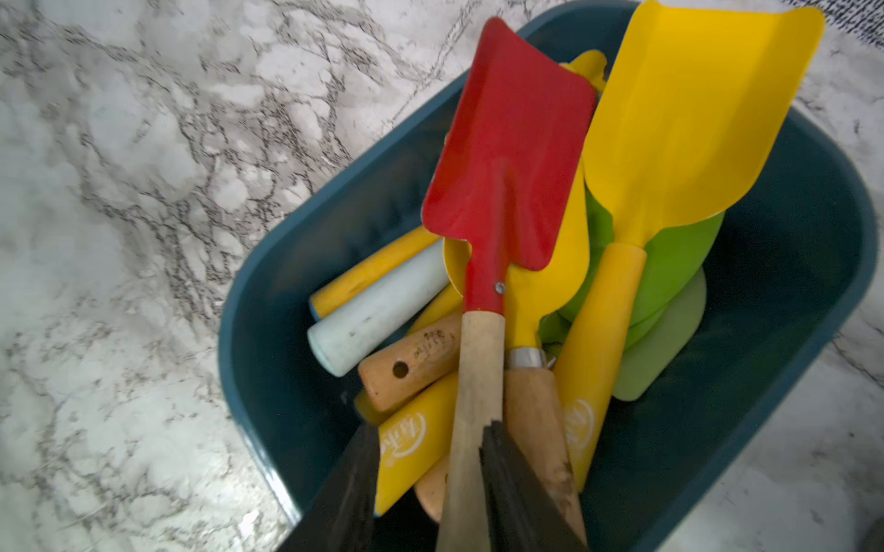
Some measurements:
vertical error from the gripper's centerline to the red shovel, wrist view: Up 56 millimeters.
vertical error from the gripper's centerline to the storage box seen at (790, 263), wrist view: Up 27 millimeters.
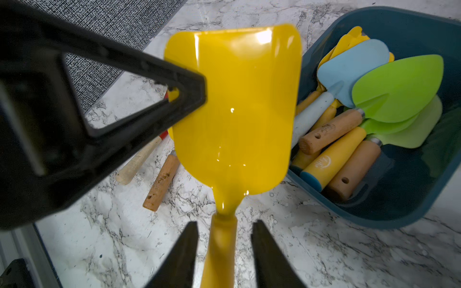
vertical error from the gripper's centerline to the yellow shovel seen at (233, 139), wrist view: Up 47 millimeters.
